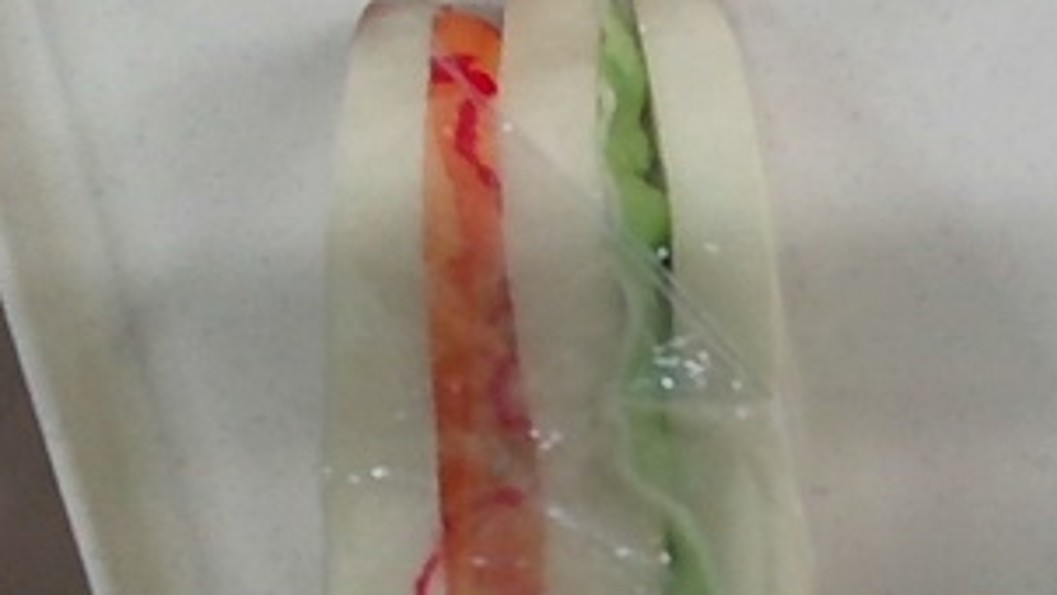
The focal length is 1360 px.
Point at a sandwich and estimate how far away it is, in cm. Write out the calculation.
Location: (568, 523)
Opposite edges: (323, 554), (810, 554)
Apparent span = 810 − 323 = 487 px
Actual span ≈ 4.8 cm
Depth = focal length × actual span ÷ apparent span = 1360 × 4.8 ÷ 487 = 13.4 cm
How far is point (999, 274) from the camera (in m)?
0.18
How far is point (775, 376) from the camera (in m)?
0.14
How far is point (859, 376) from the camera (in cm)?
18.4
